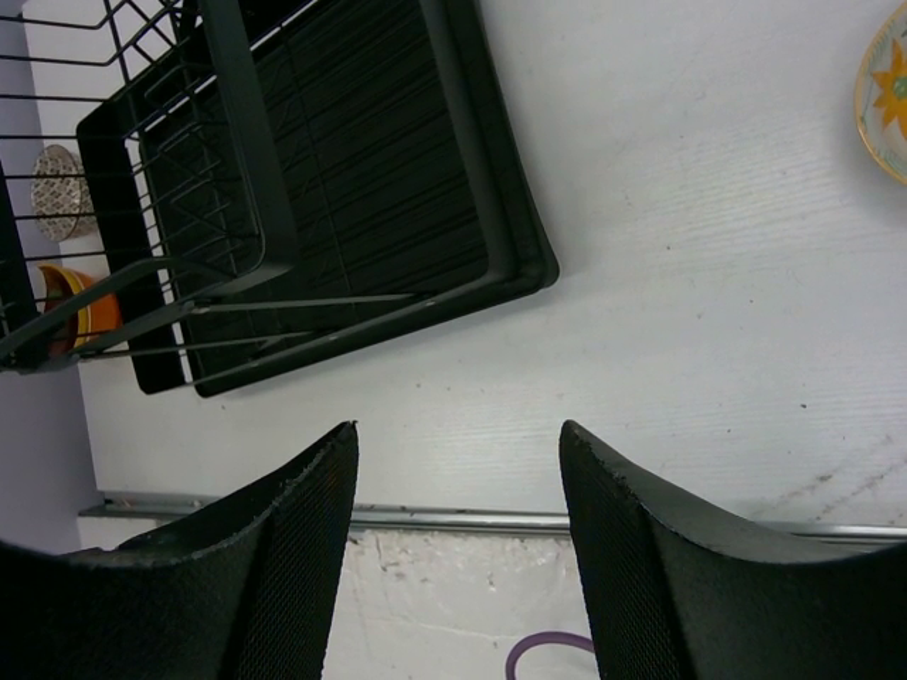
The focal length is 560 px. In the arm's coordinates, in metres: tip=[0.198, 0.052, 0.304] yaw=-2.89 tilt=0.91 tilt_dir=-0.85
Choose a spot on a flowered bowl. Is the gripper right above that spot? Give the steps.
Flowered bowl: at (880, 98)
Where the gripper would land: (665, 340)
Error right in the image ≈ 0.116 m
Error up in the image ≈ 0.143 m
Image right, in the arm's axes = (cos(yaw), sin(yaw)) = (cos(-2.89), sin(-2.89)) = (-0.969, -0.249)
Image up, in the arm's axes = (-sin(yaw), cos(yaw)) = (0.249, -0.969)
Move = error right × image right + error up × image up = 0.116 × (-0.969, -0.249) + 0.143 × (0.249, -0.969) = (-0.077, -0.167) m
Goal = tip + move = (0.198, 0.052) + (-0.077, -0.167) = (0.121, -0.115) m
Length of the move = √((-0.077)² + (-0.167)²) = 0.184 m
Lined up (within 0.02 m)? 0.184 ≥ 0.02, so no
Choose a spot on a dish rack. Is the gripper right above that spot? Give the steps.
Dish rack: at (309, 190)
Where the gripper would land: (665, 340)
Error right in the image ≈ -0.319 m
Error up in the image ≈ 0.130 m
Image right, in the arm's axes = (cos(yaw), sin(yaw)) = (cos(-2.89), sin(-2.89)) = (-0.969, -0.249)
Image up, in the arm's axes = (-sin(yaw), cos(yaw)) = (0.249, -0.969)
Move = error right × image right + error up × image up = -0.319 × (-0.969, -0.249) + 0.130 × (0.249, -0.969) = (0.341, -0.047) m
Goal = tip + move = (0.198, 0.052) + (0.341, -0.047) = (0.539, 0.005) m
Length of the move = √(0.341² + (-0.047)²) = 0.344 m
Lined up (within 0.02 m)? 0.344 ≥ 0.02, so no
